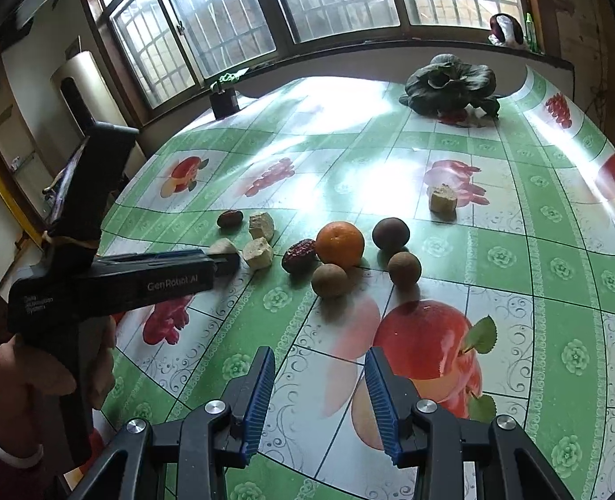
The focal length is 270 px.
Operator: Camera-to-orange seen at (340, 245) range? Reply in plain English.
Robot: Roughly 0.177 metres from the viewpoint.
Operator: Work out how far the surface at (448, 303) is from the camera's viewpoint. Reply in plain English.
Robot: Maybe 0.148 metres.
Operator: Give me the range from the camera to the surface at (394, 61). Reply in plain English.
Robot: 0.953 metres from the camera.
